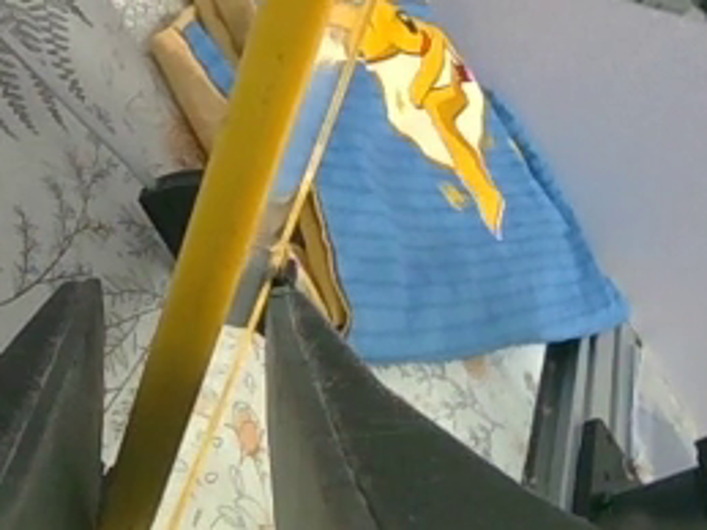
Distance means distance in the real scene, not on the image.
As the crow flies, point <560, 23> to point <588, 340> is 23.4 centimetres.
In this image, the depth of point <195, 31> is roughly 50.8 centimetres.
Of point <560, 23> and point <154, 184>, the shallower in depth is point <154, 184>.
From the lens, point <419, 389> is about 56.5 centimetres away.
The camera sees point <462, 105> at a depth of 80.7 centimetres.
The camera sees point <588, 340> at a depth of 81.3 centimetres.
